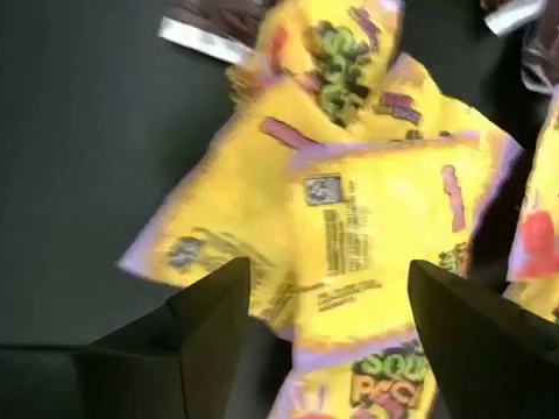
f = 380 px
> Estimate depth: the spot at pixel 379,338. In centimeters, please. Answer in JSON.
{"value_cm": 13.4}
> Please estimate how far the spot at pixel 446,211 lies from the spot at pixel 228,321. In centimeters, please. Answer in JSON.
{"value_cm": 9.0}
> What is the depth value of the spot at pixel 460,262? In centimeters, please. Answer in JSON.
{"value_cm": 14.1}
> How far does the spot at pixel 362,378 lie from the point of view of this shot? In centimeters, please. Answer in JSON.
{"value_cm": 13.8}
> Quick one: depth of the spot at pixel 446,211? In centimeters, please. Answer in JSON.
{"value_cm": 13.2}
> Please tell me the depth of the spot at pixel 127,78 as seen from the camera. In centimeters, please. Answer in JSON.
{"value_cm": 13.3}
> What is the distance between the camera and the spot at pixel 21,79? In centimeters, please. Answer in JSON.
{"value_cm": 12.9}
